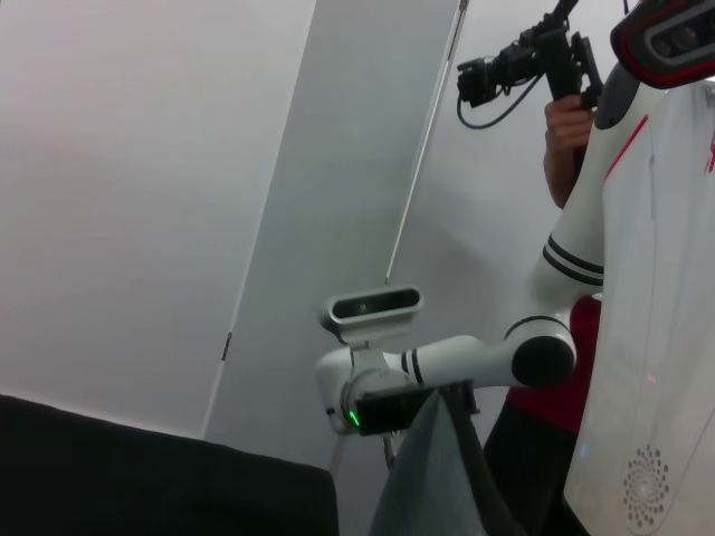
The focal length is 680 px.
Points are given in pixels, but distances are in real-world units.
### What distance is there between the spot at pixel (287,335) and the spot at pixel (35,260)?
0.381 m

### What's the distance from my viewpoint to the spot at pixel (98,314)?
0.931 m

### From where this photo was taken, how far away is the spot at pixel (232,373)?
1.027 m

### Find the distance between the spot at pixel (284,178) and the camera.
1.046 m

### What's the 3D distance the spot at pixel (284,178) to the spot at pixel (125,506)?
0.520 m

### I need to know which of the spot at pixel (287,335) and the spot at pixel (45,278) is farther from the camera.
The spot at pixel (287,335)

